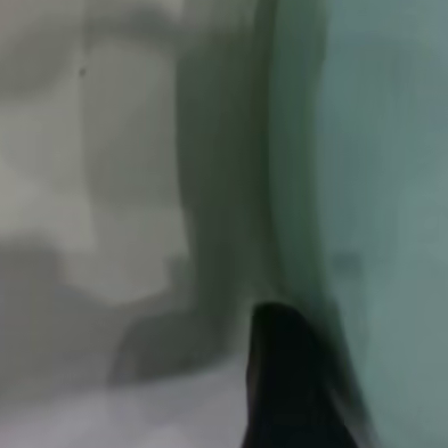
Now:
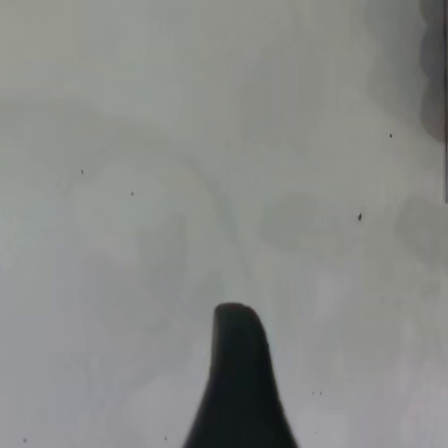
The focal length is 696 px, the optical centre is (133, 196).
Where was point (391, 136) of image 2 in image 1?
out of view
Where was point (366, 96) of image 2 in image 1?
out of view
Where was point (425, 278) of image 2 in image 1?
out of view
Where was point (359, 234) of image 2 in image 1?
out of view
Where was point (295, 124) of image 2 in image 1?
out of view
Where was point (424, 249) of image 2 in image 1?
out of view
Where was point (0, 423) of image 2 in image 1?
out of view
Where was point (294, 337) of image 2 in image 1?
out of view
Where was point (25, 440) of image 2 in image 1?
out of view
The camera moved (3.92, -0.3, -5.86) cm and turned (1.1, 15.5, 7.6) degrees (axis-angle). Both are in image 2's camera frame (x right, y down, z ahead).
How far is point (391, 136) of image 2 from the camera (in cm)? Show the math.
In image 1: out of view, so can't triangulate
Estimated depth ≈ 42.3 cm
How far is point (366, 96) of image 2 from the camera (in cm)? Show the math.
In image 1: out of view, so can't triangulate
Estimated depth ≈ 39.5 cm
